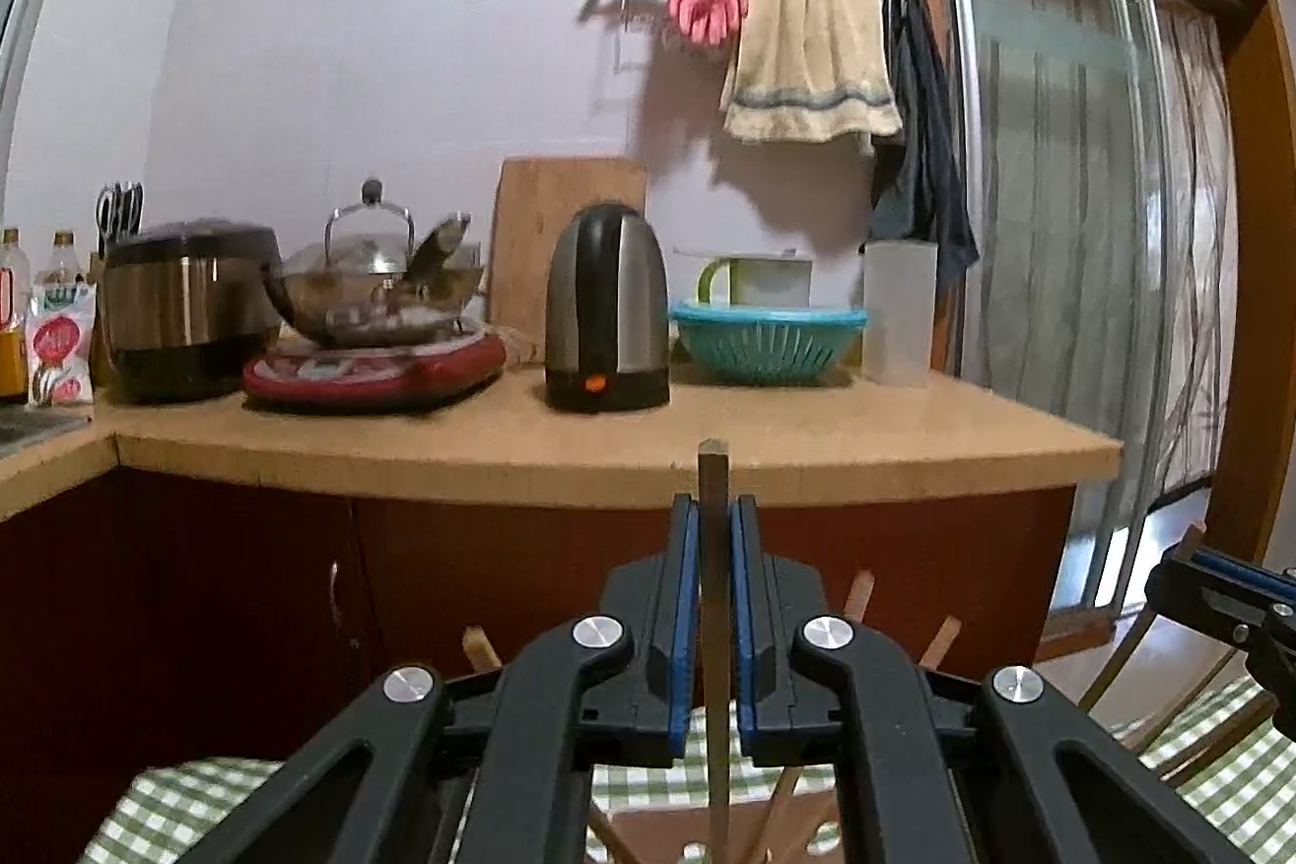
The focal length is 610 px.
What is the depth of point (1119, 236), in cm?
139.4
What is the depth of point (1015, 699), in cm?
6.1
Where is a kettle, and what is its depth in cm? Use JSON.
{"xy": [608, 269], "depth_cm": 62.2}
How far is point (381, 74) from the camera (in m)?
0.933
